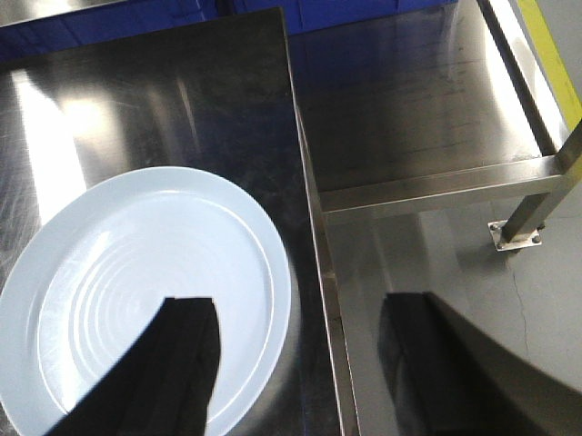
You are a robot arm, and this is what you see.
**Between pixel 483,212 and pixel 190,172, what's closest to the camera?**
pixel 190,172

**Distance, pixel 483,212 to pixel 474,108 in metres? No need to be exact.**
0.41 m

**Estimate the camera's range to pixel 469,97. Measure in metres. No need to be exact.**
0.82 m

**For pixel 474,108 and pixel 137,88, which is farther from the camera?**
pixel 474,108

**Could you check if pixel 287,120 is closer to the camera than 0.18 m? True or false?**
false

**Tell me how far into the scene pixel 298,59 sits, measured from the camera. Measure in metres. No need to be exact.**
0.95 m

